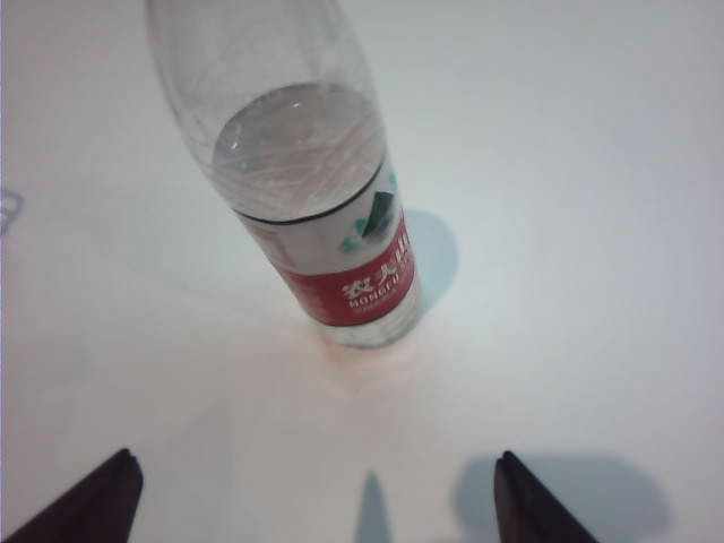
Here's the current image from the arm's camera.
Operator: Based on this photo, what's the distance between the bottle @ (307, 182) and the spot at pixel (483, 172)?
Options: 188 mm | 121 mm
Robot: 188 mm
Operator: Which is at a greater distance from the camera, the spot at pixel (189, 153) or the bottle @ (307, 182)?
Options: the bottle @ (307, 182) | the spot at pixel (189, 153)
Robot: the spot at pixel (189, 153)
Operator: distance from camera to the spot at pixel (17, 40)?
Options: 267 mm | 510 mm
Robot: 510 mm
Operator: dist the spot at pixel (655, 272) to the spot at pixel (637, 519)?
Options: 43 mm | 73 mm | 204 mm | 122 mm
Robot: 122 mm
Operator: Need depth of the spot at pixel (637, 519) from the camera.
Options: 615 mm | 218 mm | 366 mm | 1034 mm
Robot: 218 mm
Operator: Now determine: the spot at pixel (483, 172) or the spot at pixel (655, 272), which is farther from the camera?
Options: the spot at pixel (483, 172) | the spot at pixel (655, 272)
Robot: the spot at pixel (483, 172)
Operator: What's the distance from my viewpoint to the spot at pixel (466, 68)?
Options: 93 mm | 148 mm | 369 mm | 233 mm
Robot: 369 mm
